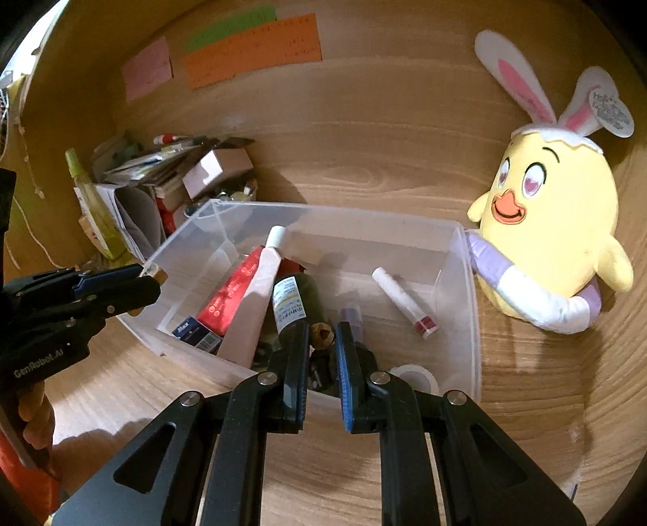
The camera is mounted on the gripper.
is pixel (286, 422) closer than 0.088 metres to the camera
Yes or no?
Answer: Yes
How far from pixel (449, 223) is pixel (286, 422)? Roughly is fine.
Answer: My estimate is 19 centimetres.
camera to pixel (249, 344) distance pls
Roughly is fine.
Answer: 18 centimetres.
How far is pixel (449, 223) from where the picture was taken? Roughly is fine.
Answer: It's roughly 19 centimetres from the lens.
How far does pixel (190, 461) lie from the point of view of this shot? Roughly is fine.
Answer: 4 centimetres from the camera.
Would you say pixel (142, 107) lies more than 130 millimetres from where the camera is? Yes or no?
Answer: Yes
